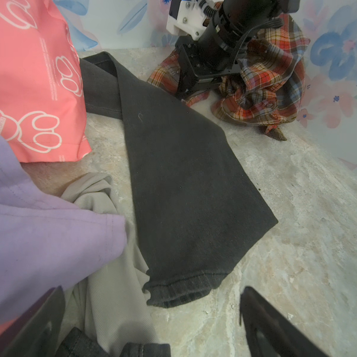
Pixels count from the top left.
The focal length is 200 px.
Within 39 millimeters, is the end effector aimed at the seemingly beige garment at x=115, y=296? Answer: no
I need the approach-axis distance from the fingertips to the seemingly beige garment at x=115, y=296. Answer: around 0.059 meters
